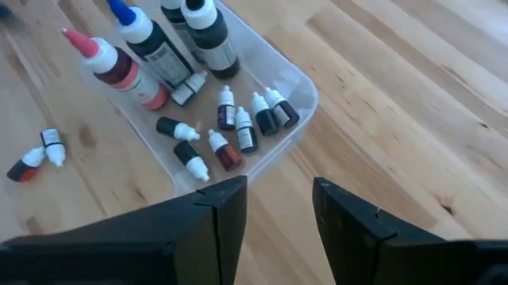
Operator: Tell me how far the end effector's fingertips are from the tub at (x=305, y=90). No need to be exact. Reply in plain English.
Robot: The tub at (x=305, y=90) lies roughly 19 centimeters from the fingertips.
